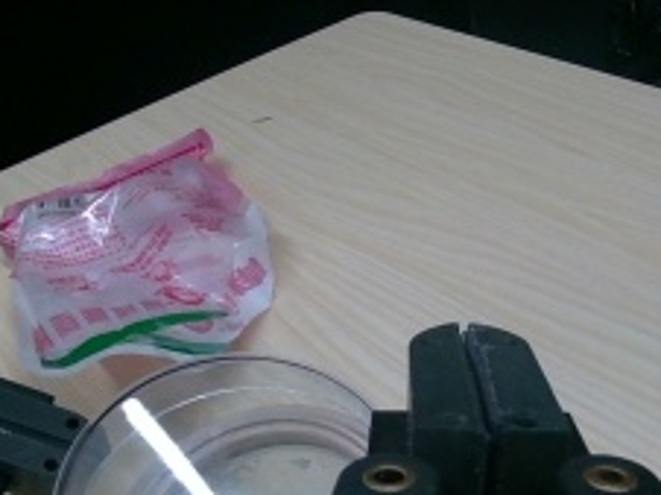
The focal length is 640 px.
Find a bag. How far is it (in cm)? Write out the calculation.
Position in the image: (141, 256)
Opposite edges: (13, 283), (265, 228)
Apparent span = sqrt((265 - 13)**2 + (283 - 228)**2) = 258 px
Real span ~ 12.9 cm
Distance from the camera = focal length * real span / apparent span = 640 * 12.9 / 258 = 32.0 cm
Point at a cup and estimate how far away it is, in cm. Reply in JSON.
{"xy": [214, 475], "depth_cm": 17.1}
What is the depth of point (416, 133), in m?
0.471
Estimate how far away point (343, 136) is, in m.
0.476
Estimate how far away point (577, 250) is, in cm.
36.1
